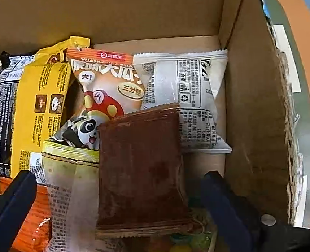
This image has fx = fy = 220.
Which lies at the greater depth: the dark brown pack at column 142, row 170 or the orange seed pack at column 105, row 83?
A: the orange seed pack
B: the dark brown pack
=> A
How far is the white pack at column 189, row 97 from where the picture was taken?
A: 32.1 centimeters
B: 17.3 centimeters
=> B
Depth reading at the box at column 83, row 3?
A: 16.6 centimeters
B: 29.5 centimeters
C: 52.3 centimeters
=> A
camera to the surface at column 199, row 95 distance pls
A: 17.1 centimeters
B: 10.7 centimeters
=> A
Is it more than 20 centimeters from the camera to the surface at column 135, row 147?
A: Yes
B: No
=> B
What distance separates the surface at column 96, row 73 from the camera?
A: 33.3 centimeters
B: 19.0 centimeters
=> B
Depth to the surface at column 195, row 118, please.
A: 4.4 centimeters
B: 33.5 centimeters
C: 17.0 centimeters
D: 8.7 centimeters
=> C
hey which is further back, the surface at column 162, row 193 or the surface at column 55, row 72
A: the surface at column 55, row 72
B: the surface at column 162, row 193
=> A
